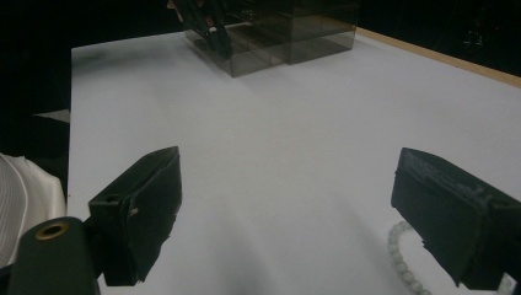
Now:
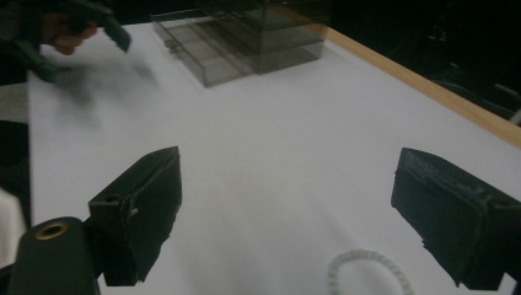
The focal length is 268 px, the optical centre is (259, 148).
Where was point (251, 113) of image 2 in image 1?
[284, 97]
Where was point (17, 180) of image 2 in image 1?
[59, 169]
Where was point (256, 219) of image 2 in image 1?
[296, 190]
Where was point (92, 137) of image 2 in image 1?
[127, 122]
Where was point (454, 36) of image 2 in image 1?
[493, 38]
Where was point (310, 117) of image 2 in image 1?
[347, 98]
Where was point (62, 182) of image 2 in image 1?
[97, 160]
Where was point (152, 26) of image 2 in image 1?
[184, 34]
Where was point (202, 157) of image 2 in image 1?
[235, 136]
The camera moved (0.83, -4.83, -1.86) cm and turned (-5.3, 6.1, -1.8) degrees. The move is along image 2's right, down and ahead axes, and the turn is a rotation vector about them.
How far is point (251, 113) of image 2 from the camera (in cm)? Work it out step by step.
In image 1: (284, 97)
Lens distortion: small
With the camera's turn undone = (284, 97) rotated by (5.3, -6.1, 1.8) degrees = (258, 71)
Parallax in y = 71 - 113 = -42 px
Pixels from centre = 71 - 148 = -77 px
Depth = (focal length * move down - pixels from centre * move ahead) / parallax = (268 * (-4.83) - (-77) * (-1.86)) / (-42) = (-1294.44 - 143.22) / (-42) = -1437.66 / (-42) = 34.2 cm
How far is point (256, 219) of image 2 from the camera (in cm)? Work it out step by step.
In image 1: (296, 190)
Lens distortion: small
With the camera's turn undone = (296, 190) rotated by (5.3, -6.1, 1.8) degrees = (266, 165)
Parallax in y = 165 - 219 = -54 px
Pixels from centre = 165 - 148 = 17 px
Depth = (focal length * move down - pixels from centre * move ahead) / parallax = (268 * (-4.83) - 17 * (-1.86)) / (-54) = (-1294.44 - (-31.62)) / (-54) = -1262.82 / (-54) = 23.4 cm
